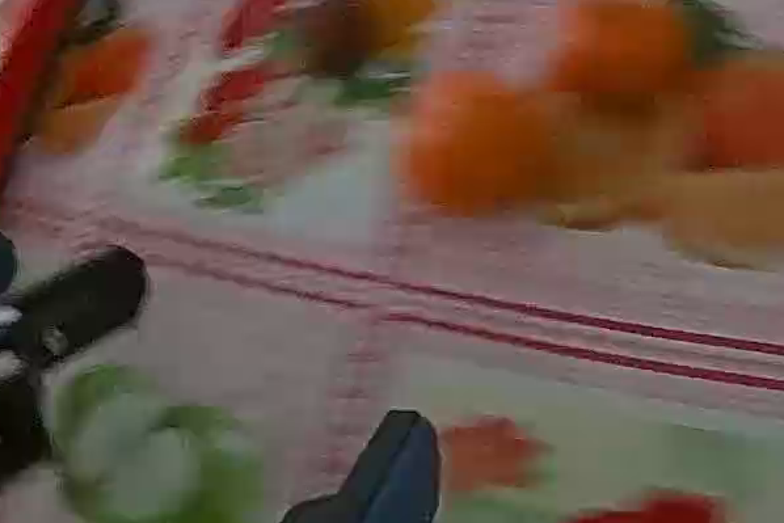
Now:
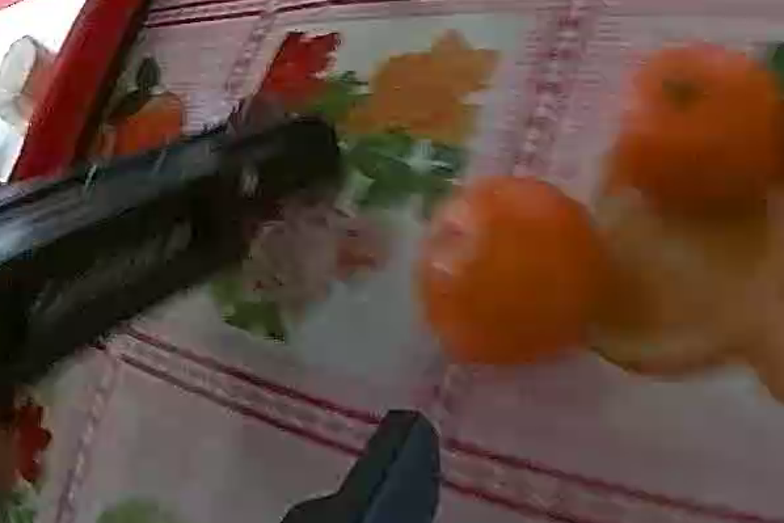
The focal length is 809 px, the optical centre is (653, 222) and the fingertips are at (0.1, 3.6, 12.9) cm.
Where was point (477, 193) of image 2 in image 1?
[430, 97]
